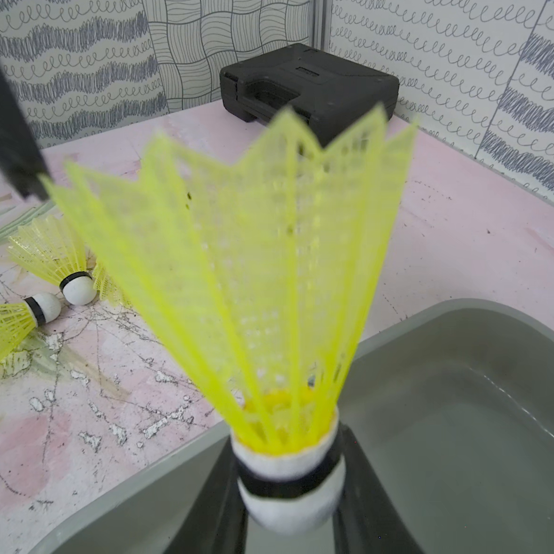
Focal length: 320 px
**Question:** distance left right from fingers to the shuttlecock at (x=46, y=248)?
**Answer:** 22.4 cm to the left

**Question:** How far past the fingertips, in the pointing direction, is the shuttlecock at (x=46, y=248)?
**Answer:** roughly 20.4 cm

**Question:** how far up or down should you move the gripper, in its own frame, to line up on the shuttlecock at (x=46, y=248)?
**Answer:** 3.0 cm down

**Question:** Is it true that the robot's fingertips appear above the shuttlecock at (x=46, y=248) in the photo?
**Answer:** no

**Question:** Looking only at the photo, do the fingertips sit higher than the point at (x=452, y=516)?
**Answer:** yes

